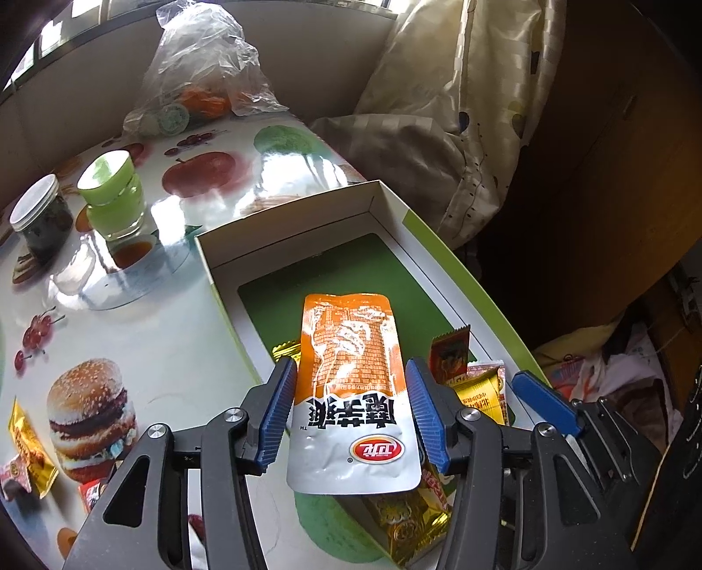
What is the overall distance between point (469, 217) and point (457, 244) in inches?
2.39

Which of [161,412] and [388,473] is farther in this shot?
[161,412]

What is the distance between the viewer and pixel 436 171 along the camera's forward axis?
1.536ft

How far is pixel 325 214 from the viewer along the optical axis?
0.198 m

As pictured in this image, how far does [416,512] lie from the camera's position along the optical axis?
89 mm

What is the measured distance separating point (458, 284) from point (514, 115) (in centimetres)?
43.8

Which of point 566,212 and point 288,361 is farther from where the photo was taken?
point 566,212

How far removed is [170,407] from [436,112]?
2.027ft

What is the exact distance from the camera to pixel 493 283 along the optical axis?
81.0cm

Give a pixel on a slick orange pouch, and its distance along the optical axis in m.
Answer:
[352, 389], 0.120 m

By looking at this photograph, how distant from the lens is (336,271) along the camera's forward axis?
19.1 cm

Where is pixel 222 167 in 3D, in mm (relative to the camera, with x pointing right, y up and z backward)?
(-131, 131, -235)

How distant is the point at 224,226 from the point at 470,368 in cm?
17.1

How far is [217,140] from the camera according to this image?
26.3 centimetres

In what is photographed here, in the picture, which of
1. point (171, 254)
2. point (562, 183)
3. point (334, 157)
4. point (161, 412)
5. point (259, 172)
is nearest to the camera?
point (161, 412)

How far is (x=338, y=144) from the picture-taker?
1.570 feet

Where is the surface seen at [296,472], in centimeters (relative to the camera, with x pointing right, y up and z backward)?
(-2.2, -7.6, -9.5)

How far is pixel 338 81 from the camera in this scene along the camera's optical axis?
0.439 m
